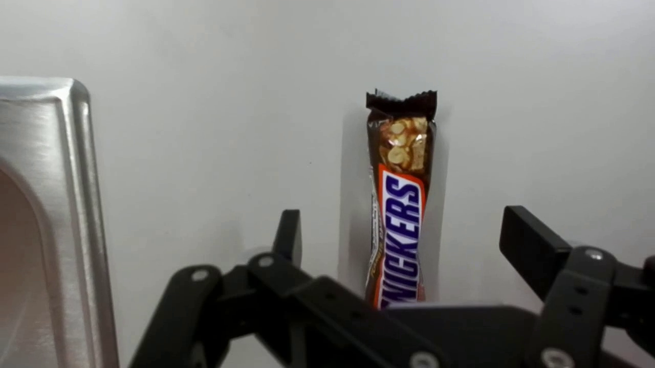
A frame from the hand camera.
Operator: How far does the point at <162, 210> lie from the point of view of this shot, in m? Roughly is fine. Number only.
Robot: 0.20
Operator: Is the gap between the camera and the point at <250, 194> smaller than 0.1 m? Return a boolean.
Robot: False
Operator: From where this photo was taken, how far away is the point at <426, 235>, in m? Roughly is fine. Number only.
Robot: 0.21
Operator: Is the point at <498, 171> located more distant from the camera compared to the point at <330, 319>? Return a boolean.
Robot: True
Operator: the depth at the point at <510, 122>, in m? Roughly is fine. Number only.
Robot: 0.19
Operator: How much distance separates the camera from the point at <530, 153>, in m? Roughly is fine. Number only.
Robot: 0.20
